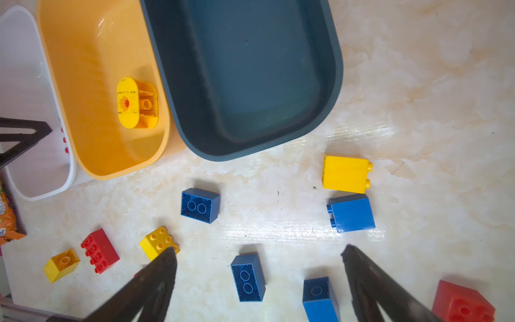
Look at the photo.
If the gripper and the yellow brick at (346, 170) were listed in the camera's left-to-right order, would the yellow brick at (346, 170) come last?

Yes

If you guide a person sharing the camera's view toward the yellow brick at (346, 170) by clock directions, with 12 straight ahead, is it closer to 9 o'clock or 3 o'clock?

3 o'clock

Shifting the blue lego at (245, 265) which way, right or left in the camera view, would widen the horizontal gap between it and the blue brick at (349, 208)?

Left

